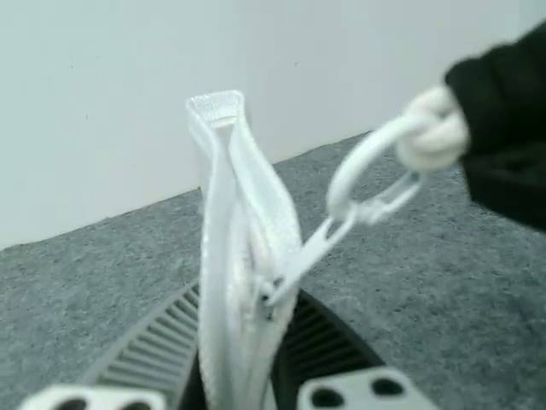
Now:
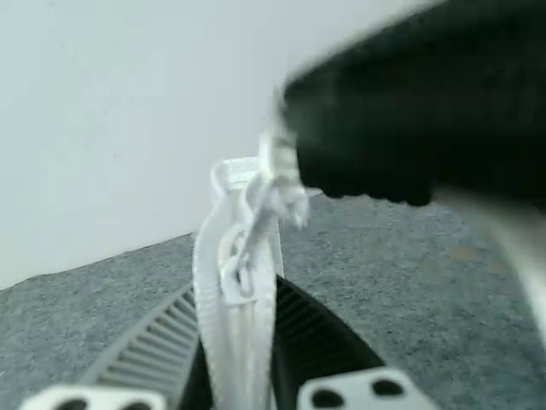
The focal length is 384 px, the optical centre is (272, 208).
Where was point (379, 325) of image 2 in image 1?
[367, 283]
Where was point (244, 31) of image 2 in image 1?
out of view
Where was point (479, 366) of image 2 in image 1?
[466, 320]
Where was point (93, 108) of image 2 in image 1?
[60, 65]
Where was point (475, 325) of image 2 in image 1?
[463, 279]
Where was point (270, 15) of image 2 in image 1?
out of view
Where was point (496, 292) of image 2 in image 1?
[484, 246]
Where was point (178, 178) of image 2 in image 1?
[158, 140]
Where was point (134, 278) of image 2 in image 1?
[116, 244]
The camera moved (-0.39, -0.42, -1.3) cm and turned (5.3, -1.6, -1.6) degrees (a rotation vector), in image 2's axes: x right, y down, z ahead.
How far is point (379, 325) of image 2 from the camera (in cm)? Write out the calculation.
Same point in image 1: (367, 283)
Lens distortion: small
Without the rotation = (367, 283) rotated by (-5.3, 1.6, 1.6) degrees = (378, 324)
Parallax in x = 378 - 379 = -1 px, too small to triangulate
Estimated depth ≈ 30.8 cm
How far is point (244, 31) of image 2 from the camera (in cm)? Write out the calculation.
Same point in image 1: out of view, so can't triangulate
Estimated depth ≈ 44.7 cm
